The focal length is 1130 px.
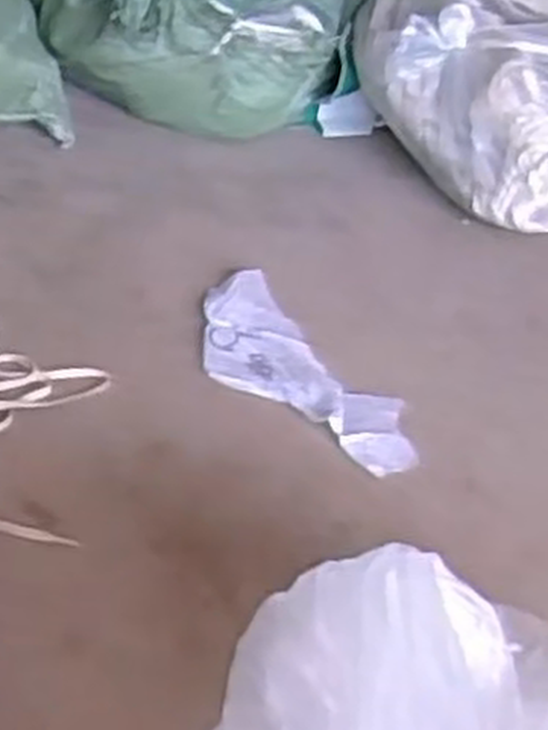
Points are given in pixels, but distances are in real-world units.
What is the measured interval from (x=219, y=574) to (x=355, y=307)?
0.407m

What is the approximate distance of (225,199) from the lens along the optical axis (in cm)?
137.6

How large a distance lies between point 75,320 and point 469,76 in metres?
0.596

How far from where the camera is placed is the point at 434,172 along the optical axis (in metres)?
1.420

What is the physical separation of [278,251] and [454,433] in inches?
12.97

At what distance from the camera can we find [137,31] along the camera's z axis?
1.277m

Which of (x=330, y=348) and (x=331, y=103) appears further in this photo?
(x=331, y=103)

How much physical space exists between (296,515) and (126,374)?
229 mm

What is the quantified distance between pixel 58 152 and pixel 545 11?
673mm

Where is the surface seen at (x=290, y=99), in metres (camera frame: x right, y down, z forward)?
(0.023, -0.358, 1.499)

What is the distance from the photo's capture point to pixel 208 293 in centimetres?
121.1

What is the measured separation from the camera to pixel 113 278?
1.193 metres

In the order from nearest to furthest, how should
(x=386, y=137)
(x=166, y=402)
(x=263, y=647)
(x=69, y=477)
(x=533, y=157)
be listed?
(x=263, y=647) → (x=69, y=477) → (x=166, y=402) → (x=533, y=157) → (x=386, y=137)

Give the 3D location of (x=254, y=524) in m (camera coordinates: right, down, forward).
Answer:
(-0.017, 0.129, 0.944)

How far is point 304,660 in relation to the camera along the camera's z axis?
2.146 ft

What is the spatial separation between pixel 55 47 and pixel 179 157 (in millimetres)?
216

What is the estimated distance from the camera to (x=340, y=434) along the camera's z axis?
1.053 m

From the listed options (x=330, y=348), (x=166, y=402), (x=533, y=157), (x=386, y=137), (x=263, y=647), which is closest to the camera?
(x=263, y=647)

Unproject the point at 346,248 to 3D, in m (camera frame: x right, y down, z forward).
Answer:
(0.086, -0.139, 1.341)

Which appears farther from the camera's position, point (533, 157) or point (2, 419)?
point (533, 157)

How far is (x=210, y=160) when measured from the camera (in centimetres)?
145.8

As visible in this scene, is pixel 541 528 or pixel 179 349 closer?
pixel 541 528

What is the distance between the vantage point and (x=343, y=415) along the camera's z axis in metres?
1.076
